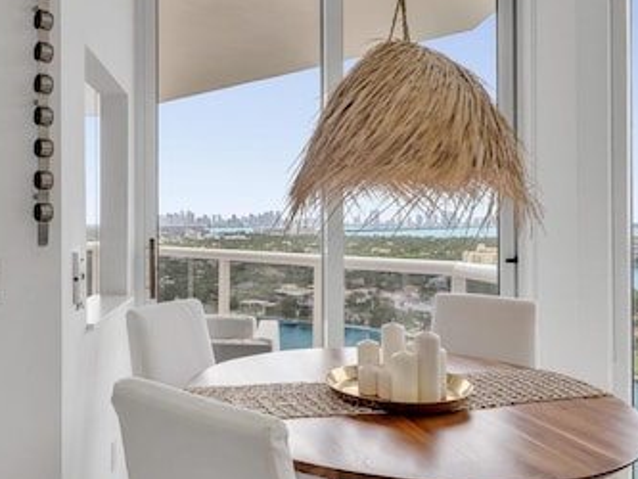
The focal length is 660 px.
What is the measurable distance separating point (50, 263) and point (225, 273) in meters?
1.56

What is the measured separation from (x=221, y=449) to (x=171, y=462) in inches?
5.6

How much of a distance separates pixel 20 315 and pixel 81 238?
16.6 inches

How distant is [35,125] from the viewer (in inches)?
62.8

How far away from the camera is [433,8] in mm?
3218

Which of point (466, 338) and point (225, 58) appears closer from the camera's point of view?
point (466, 338)

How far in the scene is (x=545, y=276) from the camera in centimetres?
319

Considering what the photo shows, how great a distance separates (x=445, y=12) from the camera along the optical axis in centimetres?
322

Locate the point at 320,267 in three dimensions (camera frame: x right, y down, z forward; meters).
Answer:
(0.00, 0.13, 3.17)

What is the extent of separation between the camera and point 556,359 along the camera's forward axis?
3203mm

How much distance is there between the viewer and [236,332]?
10.2 ft

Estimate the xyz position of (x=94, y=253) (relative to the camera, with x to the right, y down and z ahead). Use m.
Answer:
(-1.05, 0.07, 2.96)

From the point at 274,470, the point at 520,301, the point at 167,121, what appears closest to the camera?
the point at 274,470

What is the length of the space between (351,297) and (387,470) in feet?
6.19

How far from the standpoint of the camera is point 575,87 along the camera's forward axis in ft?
10.5

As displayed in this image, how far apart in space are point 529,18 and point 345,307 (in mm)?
1580

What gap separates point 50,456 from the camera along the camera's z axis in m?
1.64

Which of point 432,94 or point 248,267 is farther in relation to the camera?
point 248,267

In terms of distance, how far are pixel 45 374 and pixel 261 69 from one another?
6.49 ft

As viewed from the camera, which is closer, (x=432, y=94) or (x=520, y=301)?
(x=432, y=94)

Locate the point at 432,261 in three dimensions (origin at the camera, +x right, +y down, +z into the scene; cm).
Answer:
(52, 10, 321)

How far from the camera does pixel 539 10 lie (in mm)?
3167

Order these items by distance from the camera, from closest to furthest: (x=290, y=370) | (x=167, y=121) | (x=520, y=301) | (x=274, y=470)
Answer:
(x=274, y=470)
(x=290, y=370)
(x=520, y=301)
(x=167, y=121)
